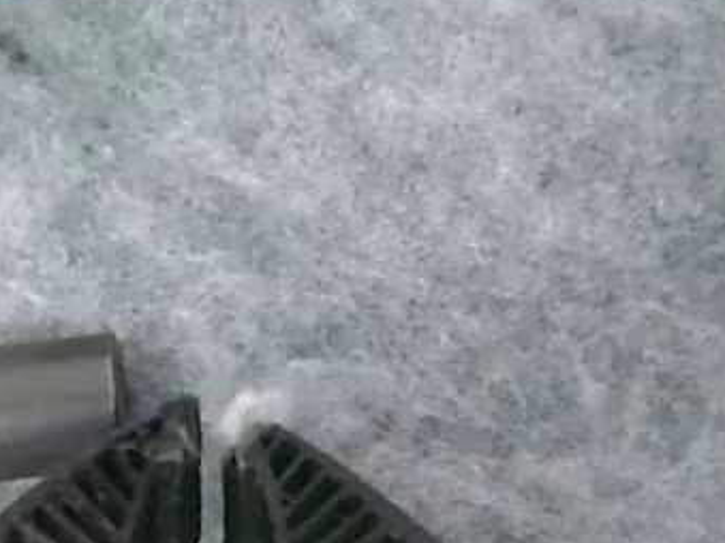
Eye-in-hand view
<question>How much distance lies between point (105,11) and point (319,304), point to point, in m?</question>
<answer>0.055 m</answer>
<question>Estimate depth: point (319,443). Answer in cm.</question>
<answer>14.2 cm</answer>
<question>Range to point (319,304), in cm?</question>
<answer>14.4 cm</answer>
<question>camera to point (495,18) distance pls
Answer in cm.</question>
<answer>15.4 cm</answer>
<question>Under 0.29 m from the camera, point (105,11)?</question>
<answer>yes</answer>
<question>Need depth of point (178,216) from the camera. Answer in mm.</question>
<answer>143 mm</answer>
